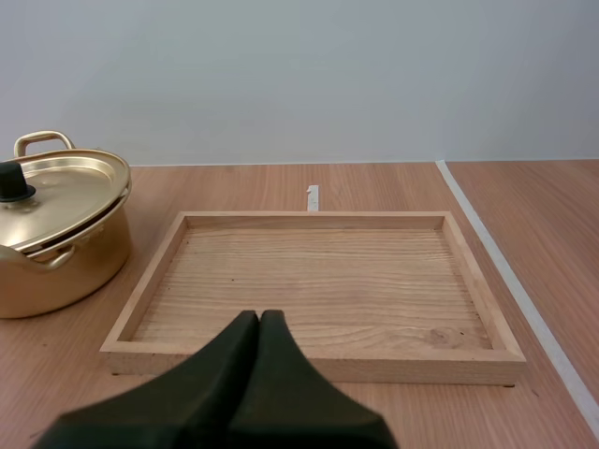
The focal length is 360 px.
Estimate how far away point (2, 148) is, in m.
0.486
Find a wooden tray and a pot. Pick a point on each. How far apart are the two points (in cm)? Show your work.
Wooden tray: pixel (386, 298), depth ≈ 27.6 cm
Pot: pixel (65, 238), depth ≈ 25.1 cm
Difference across the image ≈ 23.3 cm
Depth difference = 27.6 − 25.1 = 2.5 cm
Distance = √(difference across the image² + depth difference²) = √(23.3² + 2.5²) = 23.4 cm
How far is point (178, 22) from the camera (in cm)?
38.8
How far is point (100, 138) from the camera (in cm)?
47.4
